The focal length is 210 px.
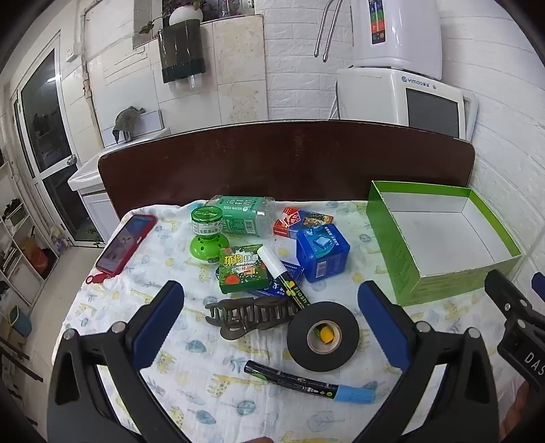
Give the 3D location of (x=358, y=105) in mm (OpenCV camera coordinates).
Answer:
(234, -324, 476)

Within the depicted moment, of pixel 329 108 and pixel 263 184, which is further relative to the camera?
pixel 329 108

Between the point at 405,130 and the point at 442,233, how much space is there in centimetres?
21.3

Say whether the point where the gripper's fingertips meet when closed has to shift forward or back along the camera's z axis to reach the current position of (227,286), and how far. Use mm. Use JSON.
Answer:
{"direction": "forward", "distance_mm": 108}

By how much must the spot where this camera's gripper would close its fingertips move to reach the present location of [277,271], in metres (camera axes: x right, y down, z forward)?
(0.005, 0.020, 0.103)

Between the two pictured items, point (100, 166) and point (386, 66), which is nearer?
point (386, 66)

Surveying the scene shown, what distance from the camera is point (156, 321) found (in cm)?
7.1

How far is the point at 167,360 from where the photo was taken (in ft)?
0.615

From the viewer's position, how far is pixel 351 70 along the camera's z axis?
45.4 cm

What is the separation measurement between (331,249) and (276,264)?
69 millimetres

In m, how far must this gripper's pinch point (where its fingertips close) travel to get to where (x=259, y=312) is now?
0.102

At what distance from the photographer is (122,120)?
24.71 inches

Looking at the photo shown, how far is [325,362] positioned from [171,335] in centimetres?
18.7

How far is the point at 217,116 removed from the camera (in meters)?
0.765

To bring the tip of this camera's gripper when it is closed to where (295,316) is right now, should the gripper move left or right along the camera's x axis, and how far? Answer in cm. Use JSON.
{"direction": "right", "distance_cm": 2.2}

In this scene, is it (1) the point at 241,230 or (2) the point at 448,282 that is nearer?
(2) the point at 448,282

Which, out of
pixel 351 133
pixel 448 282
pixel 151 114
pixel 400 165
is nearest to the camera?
pixel 448 282

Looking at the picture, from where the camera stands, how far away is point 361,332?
207 mm

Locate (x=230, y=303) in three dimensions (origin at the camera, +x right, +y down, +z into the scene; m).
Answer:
(-0.047, 0.088, 0.214)

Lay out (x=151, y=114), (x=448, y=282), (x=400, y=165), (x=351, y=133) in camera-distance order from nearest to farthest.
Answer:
(x=448, y=282) < (x=351, y=133) < (x=400, y=165) < (x=151, y=114)

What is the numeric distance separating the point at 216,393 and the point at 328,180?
14.13 inches

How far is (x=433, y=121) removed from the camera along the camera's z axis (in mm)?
301

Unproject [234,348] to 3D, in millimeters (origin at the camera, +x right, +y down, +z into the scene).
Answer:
(-44, 144, 205)

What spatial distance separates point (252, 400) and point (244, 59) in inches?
36.69

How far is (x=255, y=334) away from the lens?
219 mm

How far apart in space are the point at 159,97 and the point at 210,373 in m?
0.964

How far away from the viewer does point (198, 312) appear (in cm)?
24.3
